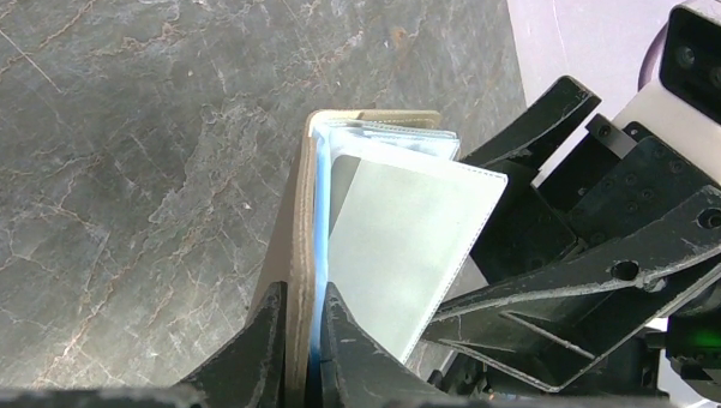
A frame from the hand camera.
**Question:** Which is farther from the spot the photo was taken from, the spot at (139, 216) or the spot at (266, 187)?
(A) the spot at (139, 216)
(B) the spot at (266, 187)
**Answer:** B

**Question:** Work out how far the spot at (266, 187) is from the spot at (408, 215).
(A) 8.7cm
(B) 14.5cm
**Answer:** B

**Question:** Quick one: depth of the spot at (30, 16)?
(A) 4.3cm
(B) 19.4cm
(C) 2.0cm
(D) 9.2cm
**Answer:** B

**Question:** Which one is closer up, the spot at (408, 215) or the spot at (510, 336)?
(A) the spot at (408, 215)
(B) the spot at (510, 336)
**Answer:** A

